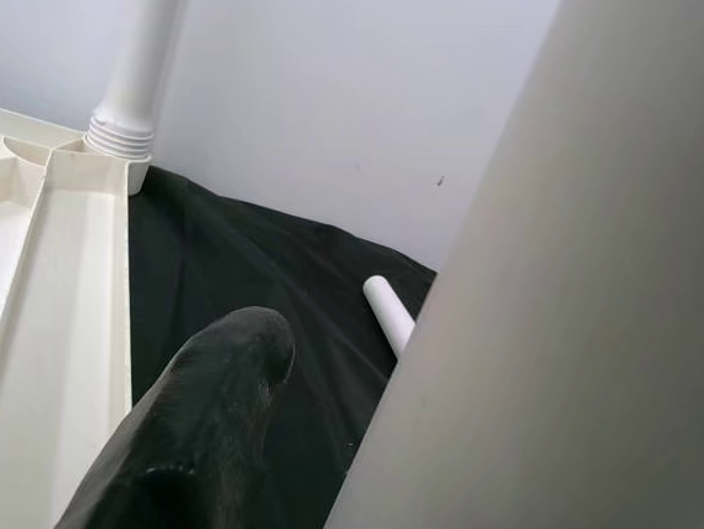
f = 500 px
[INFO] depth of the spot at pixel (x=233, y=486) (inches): 2.6
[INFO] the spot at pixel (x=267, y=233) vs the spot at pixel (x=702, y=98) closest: spot at pixel (x=702, y=98)
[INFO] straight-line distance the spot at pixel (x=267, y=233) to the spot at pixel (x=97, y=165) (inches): 6.2
